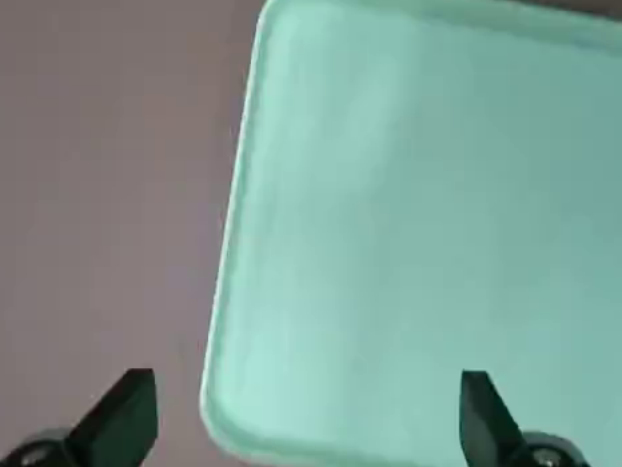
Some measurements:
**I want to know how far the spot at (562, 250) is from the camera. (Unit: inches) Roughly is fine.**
It's roughly 11 inches from the lens.

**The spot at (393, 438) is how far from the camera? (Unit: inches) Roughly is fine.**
Somewhere near 12 inches.

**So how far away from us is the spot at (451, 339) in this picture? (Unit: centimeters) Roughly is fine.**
About 29 centimeters.

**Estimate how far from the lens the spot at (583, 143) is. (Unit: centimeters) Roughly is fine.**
The depth is 26 centimeters.

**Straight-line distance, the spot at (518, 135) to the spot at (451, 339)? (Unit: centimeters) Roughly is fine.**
Best guess: 12 centimeters.

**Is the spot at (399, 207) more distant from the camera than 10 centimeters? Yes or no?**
yes

